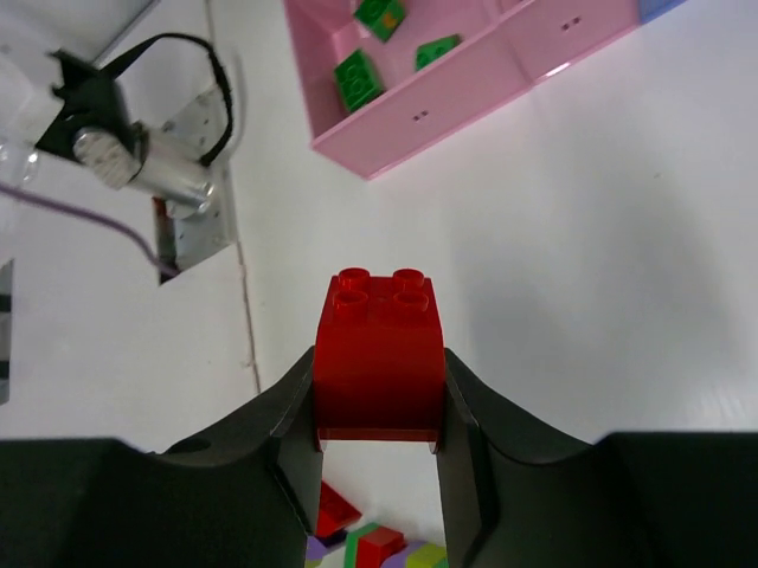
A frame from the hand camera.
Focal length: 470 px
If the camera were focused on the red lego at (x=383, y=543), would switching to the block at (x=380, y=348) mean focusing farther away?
no
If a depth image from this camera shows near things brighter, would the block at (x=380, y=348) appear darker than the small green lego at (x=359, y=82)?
no
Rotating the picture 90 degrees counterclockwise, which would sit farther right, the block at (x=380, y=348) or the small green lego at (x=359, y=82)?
the block
